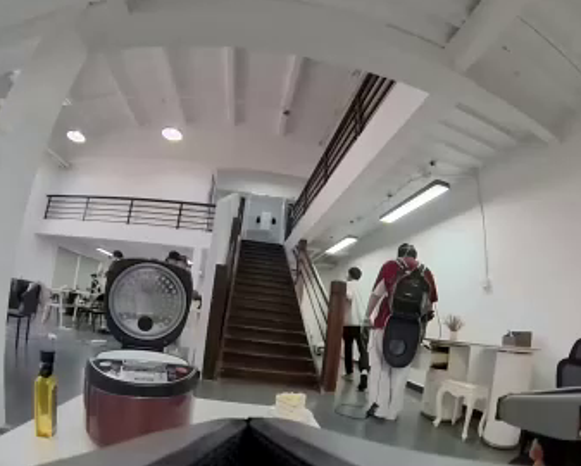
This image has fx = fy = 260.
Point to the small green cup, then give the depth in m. No small green cup visible.
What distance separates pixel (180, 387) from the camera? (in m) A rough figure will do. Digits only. 0.4
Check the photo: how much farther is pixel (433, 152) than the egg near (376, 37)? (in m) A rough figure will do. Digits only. Not visible.
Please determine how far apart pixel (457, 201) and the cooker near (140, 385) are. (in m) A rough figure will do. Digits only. 3.5
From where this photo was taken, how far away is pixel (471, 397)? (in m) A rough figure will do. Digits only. 1.6
